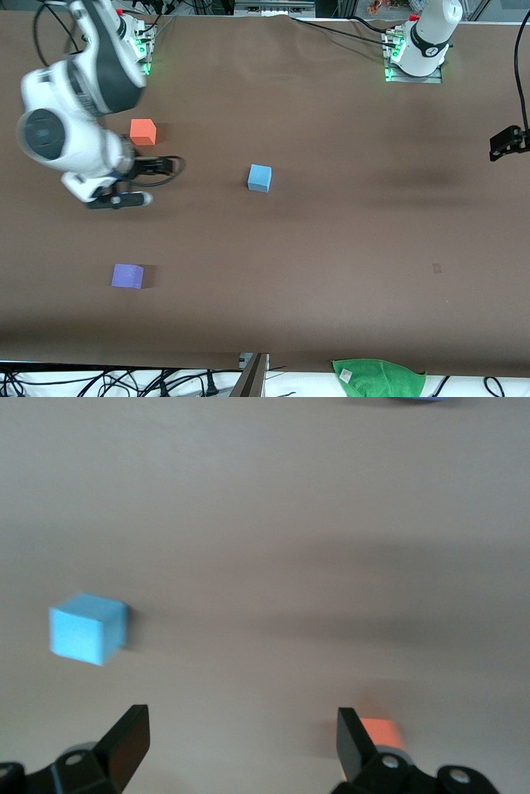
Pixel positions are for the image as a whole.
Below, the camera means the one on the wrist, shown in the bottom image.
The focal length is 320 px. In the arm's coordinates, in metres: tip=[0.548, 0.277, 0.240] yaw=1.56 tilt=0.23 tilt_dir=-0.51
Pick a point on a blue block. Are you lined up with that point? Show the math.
Blue block: at (86, 627)
Where the gripper would land: (278, 584)
Error right in the image ≈ -0.220 m
Error up in the image ≈ -0.042 m
Image right, in the arm's axes = (cos(yaw), sin(yaw)) = (cos(1.56), sin(1.56)) = (0.011, 1.000)
Image up, in the arm's axes = (-sin(yaw), cos(yaw)) = (-1.000, 0.011)
Move = error right × image right + error up × image up = -0.220 × (0.011, 1.000) + (-0.042) × (-1.000, 0.011) = (0.040, -0.220) m
New position = tip + move = (0.548, 0.277) + (0.040, -0.220) = (0.588, 0.057) m
Distance to move = √(0.040² + (-0.220)²) = 0.224 m
Lined up (within 0.02 m)? 0.224 ≥ 0.02, so no
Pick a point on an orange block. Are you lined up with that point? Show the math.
Orange block: at (382, 731)
Where the gripper would land: (278, 584)
Error right in the image ≈ 0.142 m
Error up in the image ≈ -0.200 m
Image right, in the arm's axes = (cos(yaw), sin(yaw)) = (cos(1.56), sin(1.56)) = (0.011, 1.000)
Image up, in the arm's axes = (-sin(yaw), cos(yaw)) = (-1.000, 0.011)
Move = error right × image right + error up × image up = 0.142 × (0.011, 1.000) + (-0.200) × (-1.000, 0.011) = (0.202, 0.140) m
New position = tip + move = (0.548, 0.277) + (0.202, 0.140) = (0.750, 0.417) m
Distance to move = √(0.202² + 0.140²) = 0.246 m
Lined up (within 0.02 m)? 0.246 ≥ 0.02, so no
